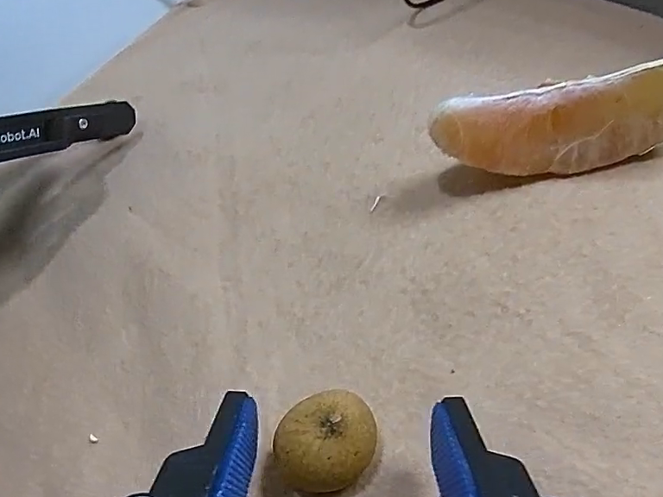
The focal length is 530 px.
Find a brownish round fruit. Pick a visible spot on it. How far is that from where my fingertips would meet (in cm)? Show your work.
Where the fingertips would meet: at (343, 422), depth ≈ 12.9 cm
Brownish round fruit: at (327, 437), depth ≈ 12.4 cm
Ahead = object depth − fingertip depth = 12.4 − 12.9 = -0.5 cm
Right of the fingertips ≈ -0.4 cm
Down from the fingertips ≈ 0.2 cm
Straight-line distance = √(ahead² + right² + down²) = √((-0.5)² + (-0.4)² + 0.2²) = 0.7 cm
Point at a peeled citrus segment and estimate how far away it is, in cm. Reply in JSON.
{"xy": [596, 121], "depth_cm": 17.1}
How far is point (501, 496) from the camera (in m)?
0.08
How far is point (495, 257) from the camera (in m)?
0.17
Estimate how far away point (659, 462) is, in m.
0.12
